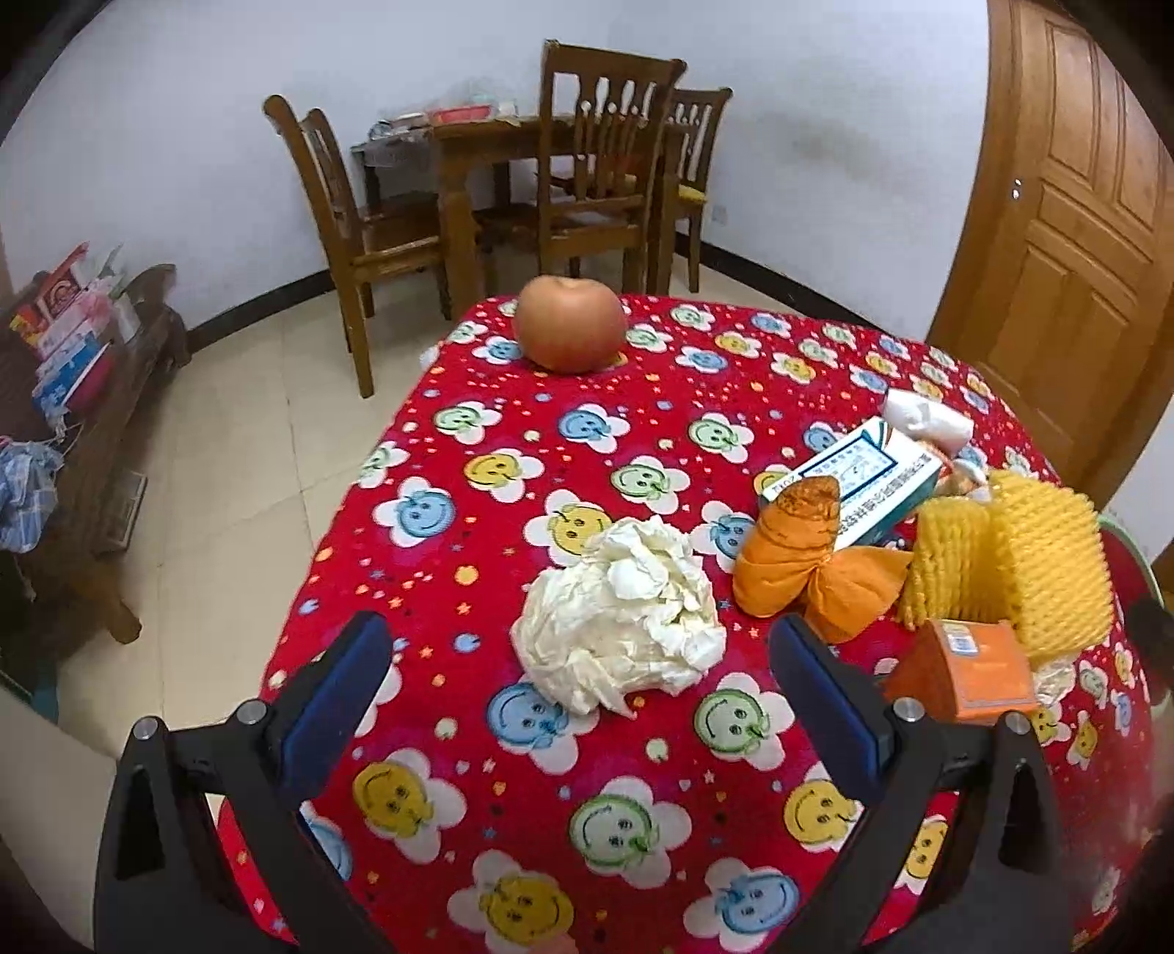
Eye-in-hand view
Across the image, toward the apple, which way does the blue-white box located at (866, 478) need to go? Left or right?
Left
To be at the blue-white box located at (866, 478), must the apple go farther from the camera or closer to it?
Closer
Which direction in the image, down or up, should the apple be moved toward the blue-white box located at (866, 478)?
Down
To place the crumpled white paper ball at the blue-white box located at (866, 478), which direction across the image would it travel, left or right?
Right
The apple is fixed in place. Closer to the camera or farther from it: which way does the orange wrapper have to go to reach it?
Farther
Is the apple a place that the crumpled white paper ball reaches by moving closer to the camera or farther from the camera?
Farther
